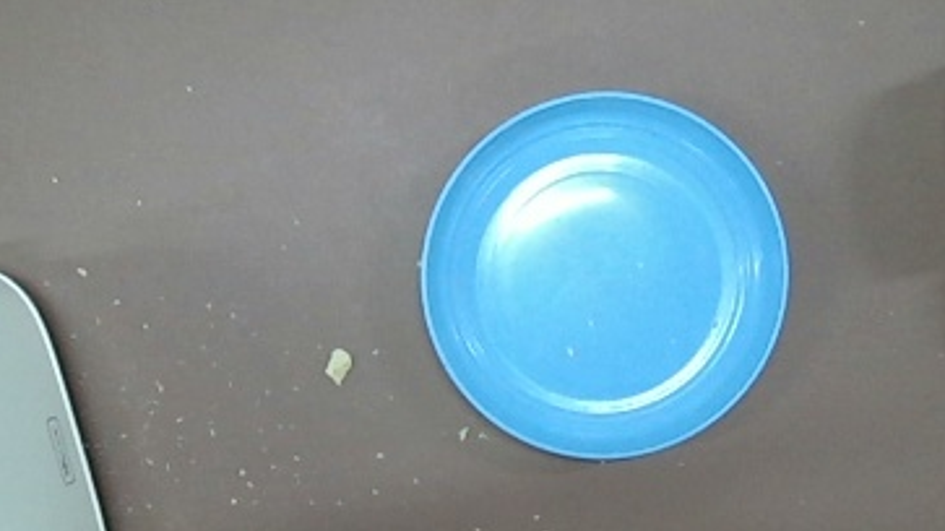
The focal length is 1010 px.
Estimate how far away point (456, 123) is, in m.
0.570
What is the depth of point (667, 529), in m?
0.578
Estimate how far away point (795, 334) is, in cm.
57.1
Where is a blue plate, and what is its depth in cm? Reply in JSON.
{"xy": [607, 261], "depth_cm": 56.3}
